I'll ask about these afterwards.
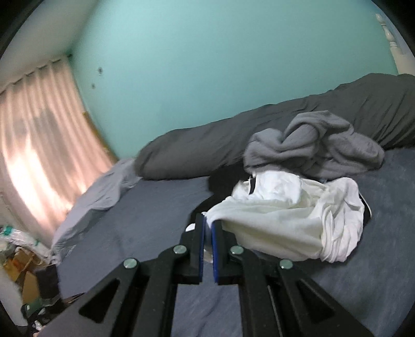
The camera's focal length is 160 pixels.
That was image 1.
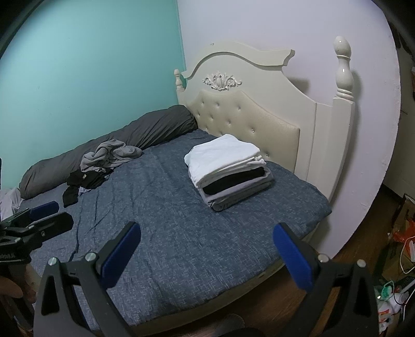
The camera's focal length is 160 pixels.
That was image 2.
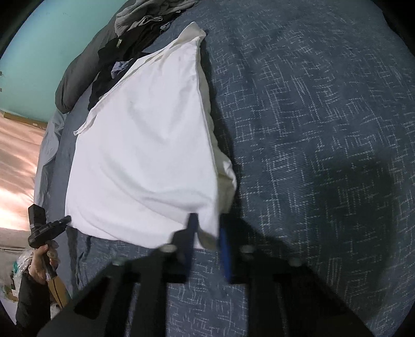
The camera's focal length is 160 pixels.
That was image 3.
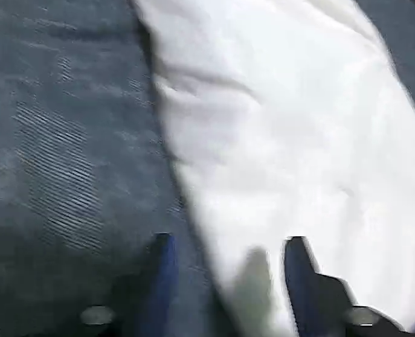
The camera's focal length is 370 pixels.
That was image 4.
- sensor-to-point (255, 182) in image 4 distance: 159 mm
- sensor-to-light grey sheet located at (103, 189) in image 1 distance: 1159 mm
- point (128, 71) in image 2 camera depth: 1084 mm
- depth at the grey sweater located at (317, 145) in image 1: 360 mm
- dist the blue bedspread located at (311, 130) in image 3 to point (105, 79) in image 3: 583 mm
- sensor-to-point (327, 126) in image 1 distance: 333 mm
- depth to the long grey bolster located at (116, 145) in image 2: 1038 mm
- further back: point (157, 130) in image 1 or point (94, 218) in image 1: point (157, 130) in image 1
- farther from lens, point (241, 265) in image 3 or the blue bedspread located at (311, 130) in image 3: the blue bedspread located at (311, 130) in image 3
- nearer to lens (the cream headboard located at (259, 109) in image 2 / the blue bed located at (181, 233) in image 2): the blue bed
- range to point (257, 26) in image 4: 197 mm
